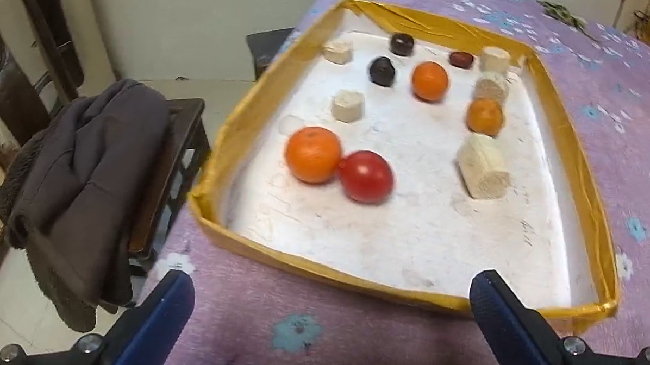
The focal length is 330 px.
- Distance between the yellow-rimmed tray seen at x=602, y=230 and the red tomato seen at x=366, y=176 please
Roughly is fine.
- It comes to 0.15 m.
- Planning a pinch grasp on the red tomato seen at x=366, y=176: how wide is it? Roughly is fine.
- Around 0.03 m across.
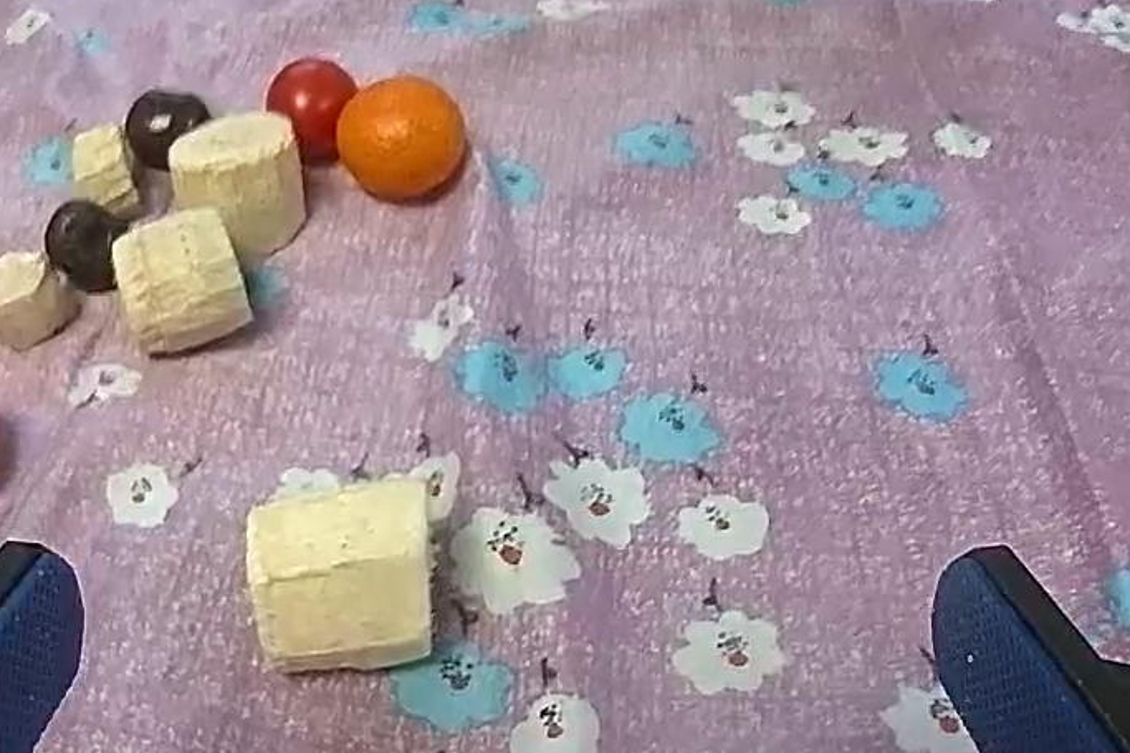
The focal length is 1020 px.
- Distance between the table seen at x=841, y=310 and the pale cut chunk seen at x=339, y=578 please
Roughly is fine.
- It comes to 0.15 m.
- Planning a pinch grasp on the pale cut chunk seen at x=339, y=578: how wide is it? Roughly is fine.
- Around 0.03 m across.
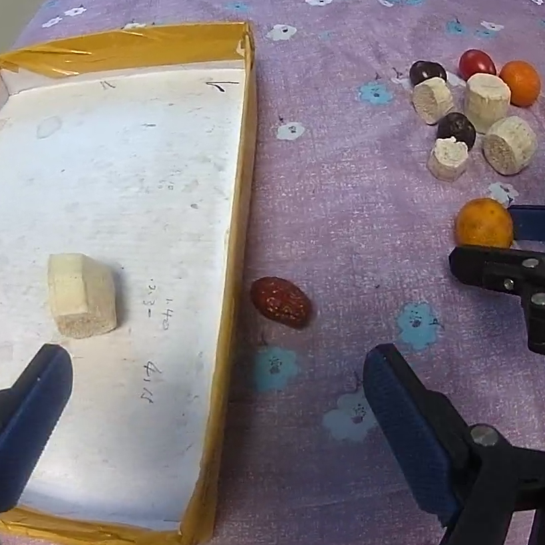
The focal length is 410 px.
- Distance between the pale fruit chunk seen at x=81, y=294 and the yellow-rimmed white tray seen at x=240, y=202 please
Roughly is fine.
- It comes to 0.08 m.
- Planning a pinch grasp on the dark red date seen at x=280, y=302: how wide is it? Roughly is fine.
- Around 0.02 m across.
